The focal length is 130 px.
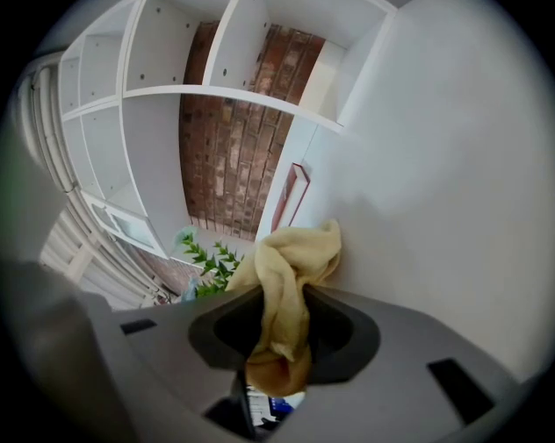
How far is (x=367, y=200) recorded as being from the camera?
4.60 inches

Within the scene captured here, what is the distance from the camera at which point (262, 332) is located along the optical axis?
0.087m

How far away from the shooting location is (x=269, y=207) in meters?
0.608

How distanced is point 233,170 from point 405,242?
0.646 m

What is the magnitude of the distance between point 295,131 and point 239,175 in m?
0.331

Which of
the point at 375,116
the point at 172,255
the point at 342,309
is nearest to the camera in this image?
the point at 342,309

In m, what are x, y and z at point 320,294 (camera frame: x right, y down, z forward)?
(0.029, 0.049, 0.081)

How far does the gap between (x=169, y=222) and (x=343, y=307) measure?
0.737 metres

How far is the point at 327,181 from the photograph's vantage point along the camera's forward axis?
0.215 meters

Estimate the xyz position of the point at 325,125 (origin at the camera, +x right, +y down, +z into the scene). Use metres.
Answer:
(0.081, -0.165, 0.191)

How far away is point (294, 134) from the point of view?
393mm

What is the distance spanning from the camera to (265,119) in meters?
0.431

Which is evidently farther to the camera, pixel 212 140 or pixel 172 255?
pixel 172 255

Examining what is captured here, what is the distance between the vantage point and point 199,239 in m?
0.722

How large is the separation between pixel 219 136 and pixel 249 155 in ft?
0.513

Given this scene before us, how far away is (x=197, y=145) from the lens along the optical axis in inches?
19.86

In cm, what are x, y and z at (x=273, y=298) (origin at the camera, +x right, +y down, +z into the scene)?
(-0.3, 5.7, 9.1)

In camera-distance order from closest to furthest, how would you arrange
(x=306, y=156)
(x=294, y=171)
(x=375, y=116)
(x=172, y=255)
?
(x=375, y=116), (x=294, y=171), (x=306, y=156), (x=172, y=255)

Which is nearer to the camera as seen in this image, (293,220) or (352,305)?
(352,305)

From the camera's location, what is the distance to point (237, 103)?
15.46 inches

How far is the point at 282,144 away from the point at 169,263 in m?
1.917

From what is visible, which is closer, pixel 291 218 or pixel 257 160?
pixel 291 218

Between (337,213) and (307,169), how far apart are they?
8.88 inches
